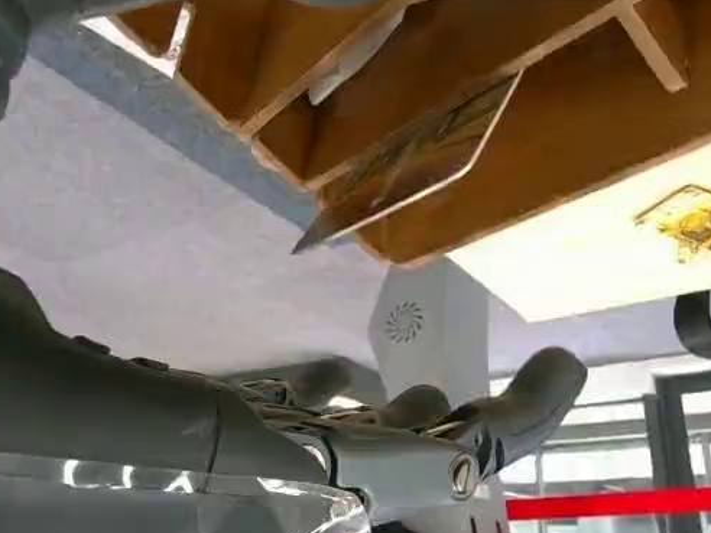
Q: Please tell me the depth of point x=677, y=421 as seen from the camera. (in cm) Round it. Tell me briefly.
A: 317 cm or so.
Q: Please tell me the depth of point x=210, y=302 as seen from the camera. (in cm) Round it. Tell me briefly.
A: 270 cm or so.
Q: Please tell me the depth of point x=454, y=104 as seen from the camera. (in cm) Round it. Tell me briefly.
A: 15 cm or so.
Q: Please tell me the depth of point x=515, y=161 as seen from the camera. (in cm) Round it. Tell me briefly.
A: 16 cm or so.
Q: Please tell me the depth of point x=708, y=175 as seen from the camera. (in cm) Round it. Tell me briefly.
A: 37 cm or so.
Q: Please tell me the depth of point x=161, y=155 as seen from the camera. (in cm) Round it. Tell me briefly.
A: 175 cm or so.
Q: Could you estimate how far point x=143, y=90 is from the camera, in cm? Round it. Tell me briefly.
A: Approximately 151 cm.
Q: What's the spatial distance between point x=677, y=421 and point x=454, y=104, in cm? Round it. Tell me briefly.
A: They're about 356 cm apart.
